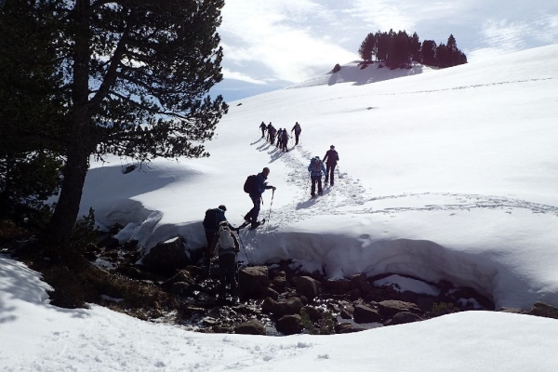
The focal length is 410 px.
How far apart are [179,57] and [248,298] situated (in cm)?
666

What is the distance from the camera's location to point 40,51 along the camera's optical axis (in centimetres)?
902

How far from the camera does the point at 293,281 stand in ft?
37.6

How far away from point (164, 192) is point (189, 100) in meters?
10.7

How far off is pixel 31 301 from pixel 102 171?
68.2 ft

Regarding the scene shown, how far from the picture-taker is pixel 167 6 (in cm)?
1016

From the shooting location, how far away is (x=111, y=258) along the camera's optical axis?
14.5 meters

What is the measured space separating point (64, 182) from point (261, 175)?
6310 millimetres

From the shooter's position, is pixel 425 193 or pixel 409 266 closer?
pixel 409 266

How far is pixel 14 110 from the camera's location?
9.63 metres

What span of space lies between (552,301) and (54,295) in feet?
30.7

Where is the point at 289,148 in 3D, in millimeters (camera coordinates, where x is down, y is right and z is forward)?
(-3034, 862, 33344)

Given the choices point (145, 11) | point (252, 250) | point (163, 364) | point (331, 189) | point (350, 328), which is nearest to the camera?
point (163, 364)

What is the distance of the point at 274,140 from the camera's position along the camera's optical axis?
38.4 m

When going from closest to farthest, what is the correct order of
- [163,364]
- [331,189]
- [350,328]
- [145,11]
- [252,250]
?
[163,364]
[350,328]
[145,11]
[252,250]
[331,189]

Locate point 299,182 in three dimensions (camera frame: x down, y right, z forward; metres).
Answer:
(-0.17, 1.07, 21.20)

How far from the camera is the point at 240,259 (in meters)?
12.9

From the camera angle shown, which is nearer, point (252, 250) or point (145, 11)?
point (145, 11)

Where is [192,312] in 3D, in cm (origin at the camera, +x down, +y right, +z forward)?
(298, -206, 979)

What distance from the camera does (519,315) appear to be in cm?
498

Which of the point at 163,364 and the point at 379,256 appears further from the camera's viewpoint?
the point at 379,256

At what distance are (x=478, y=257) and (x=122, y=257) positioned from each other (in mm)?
11441

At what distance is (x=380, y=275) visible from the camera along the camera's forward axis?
35.9 ft
